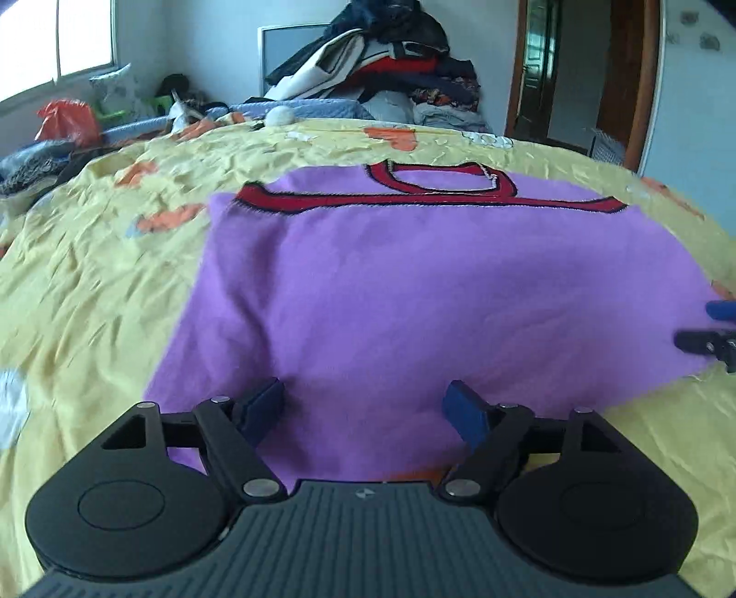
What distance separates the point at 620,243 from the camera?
0.264 metres

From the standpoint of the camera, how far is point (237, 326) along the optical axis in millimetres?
166

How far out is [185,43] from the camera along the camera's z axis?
6.092ft

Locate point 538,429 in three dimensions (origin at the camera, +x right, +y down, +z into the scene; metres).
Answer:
(0.049, 0.034, 0.082)

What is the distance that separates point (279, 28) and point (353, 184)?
2410mm

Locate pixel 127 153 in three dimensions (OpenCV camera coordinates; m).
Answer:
(-0.421, -0.276, 0.457)

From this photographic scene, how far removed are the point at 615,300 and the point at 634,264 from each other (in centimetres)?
7.8

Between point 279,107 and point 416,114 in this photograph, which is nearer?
point 279,107

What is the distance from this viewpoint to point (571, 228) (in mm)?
276

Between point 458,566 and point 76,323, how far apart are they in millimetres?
260

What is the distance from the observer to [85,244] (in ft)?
0.822

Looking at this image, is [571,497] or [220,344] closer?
[571,497]

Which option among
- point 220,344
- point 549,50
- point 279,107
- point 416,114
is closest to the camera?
point 220,344

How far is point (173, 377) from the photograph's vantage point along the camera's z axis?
14.2 centimetres

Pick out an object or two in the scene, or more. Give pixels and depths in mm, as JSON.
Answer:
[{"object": "yellow bedspread", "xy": [92, 275], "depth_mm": 218}, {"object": "purple garment", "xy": [414, 285], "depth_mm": 206}]

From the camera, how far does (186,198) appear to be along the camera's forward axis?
31.8 centimetres

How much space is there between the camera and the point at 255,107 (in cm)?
85.2

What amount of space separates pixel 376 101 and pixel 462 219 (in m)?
1.704
